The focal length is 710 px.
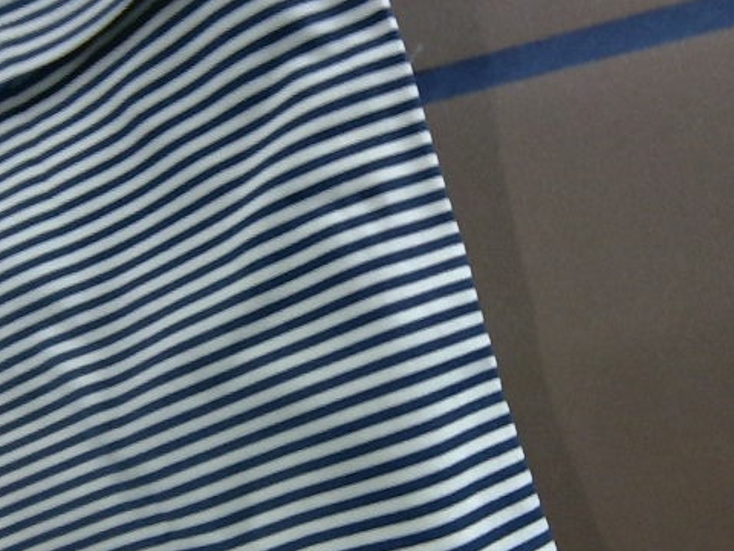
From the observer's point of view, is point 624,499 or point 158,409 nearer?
point 624,499

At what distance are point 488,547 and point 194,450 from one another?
0.093m

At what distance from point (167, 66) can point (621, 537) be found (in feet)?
0.621

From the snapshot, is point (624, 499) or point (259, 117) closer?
point (624, 499)

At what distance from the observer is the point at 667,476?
18.6cm

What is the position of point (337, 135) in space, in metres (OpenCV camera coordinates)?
(-0.008, -0.039, 0.200)

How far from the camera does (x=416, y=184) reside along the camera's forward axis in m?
0.199

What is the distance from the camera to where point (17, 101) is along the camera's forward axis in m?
0.232

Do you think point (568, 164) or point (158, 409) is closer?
point (568, 164)

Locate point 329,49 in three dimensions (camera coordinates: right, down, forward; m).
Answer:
(-0.011, -0.065, 0.204)

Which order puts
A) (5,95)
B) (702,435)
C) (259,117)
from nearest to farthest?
(702,435)
(259,117)
(5,95)

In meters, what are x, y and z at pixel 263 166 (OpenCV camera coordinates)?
(-0.030, -0.032, 0.208)

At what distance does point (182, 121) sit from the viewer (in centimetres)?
21.9

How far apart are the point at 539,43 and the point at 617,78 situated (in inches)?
0.91

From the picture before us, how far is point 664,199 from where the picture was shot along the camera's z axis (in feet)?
0.609

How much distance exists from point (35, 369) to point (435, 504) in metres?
0.136

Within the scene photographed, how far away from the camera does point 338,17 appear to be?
0.203m

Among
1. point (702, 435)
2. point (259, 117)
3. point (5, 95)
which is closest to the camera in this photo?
point (702, 435)

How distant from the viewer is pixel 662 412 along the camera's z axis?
7.33 inches

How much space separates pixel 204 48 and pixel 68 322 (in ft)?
0.320

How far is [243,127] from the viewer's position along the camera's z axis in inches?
8.34

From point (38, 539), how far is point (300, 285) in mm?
126

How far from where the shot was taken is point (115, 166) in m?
0.227
